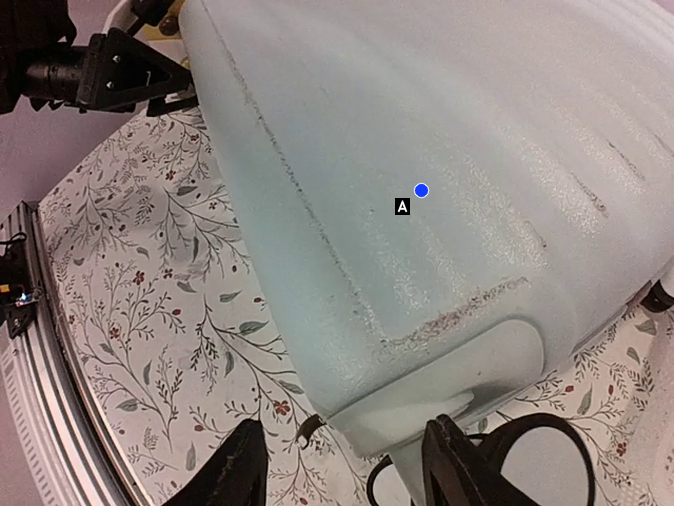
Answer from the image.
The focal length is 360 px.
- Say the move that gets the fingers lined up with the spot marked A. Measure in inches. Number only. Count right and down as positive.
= (+1.0, -2.2)
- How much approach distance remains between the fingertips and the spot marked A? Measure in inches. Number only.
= 2.0
